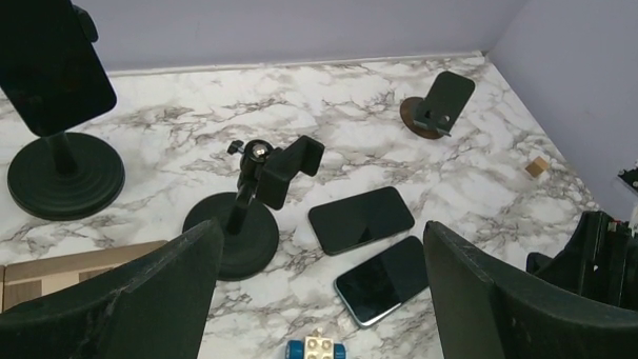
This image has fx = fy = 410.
What's the distance from the claw tips to the black phone @ <55, 82>?
Answer:
From the end effector fingertips to the black phone @ <55, 82> it is 296 millimetres.
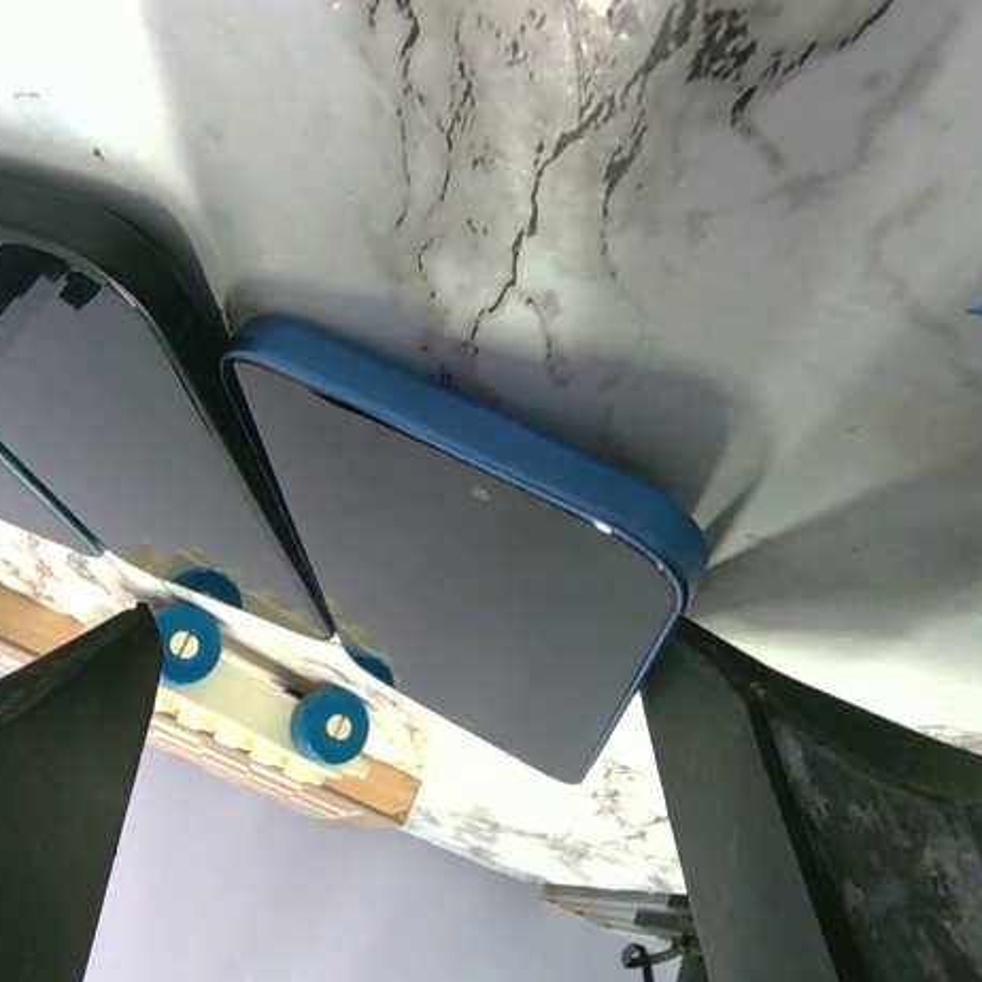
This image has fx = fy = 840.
What's the distance from the claw tips to the blue-edged phone @ <519, 574>?
Answer:
From the end effector fingertips to the blue-edged phone @ <519, 574> it is 30 millimetres.
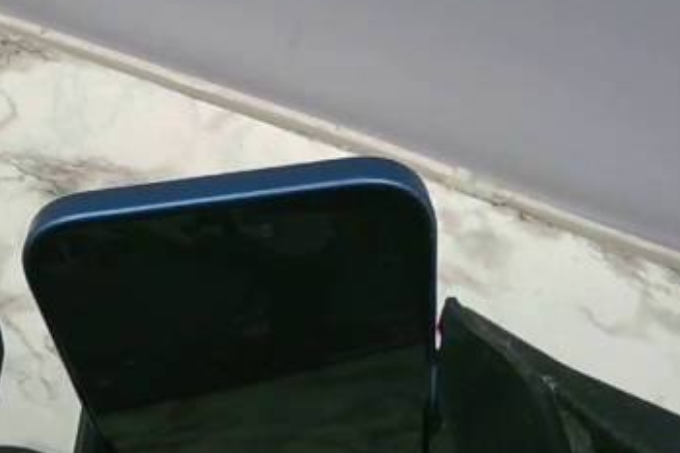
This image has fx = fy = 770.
What's the distance from the claw tips to the phone @ <239, 319>?
Answer:
From the end effector fingertips to the phone @ <239, 319> it is 12 millimetres.
